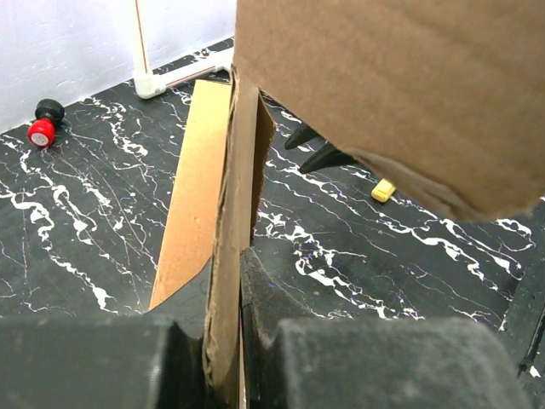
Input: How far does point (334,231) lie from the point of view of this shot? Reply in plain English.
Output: 48.7 centimetres, roughly.
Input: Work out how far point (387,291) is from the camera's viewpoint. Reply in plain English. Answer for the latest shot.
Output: Somewhere near 43.7 centimetres.
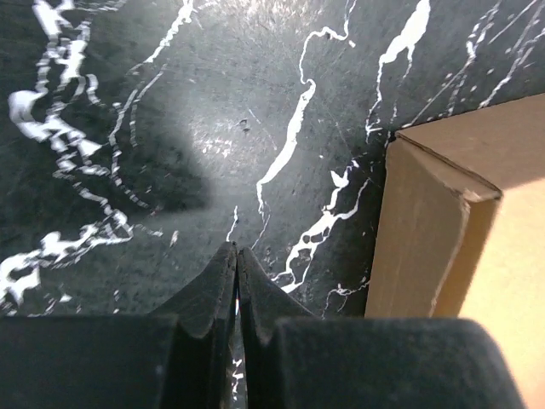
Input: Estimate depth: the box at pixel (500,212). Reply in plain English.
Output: The depth is 14.1 centimetres.
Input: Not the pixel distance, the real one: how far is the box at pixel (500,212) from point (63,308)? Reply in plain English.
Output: Around 18.7 centimetres, point to point.
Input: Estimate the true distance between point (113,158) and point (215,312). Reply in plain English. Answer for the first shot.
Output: Somewhere around 51.9 centimetres.
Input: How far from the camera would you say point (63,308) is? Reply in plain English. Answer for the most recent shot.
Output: About 16.1 centimetres.
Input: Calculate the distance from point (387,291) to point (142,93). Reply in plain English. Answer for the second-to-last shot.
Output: Straight line: 50.9 centimetres.
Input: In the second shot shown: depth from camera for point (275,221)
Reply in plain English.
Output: It's about 18.4 centimetres away.
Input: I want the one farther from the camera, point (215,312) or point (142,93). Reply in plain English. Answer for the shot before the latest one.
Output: Point (142,93) is farther.
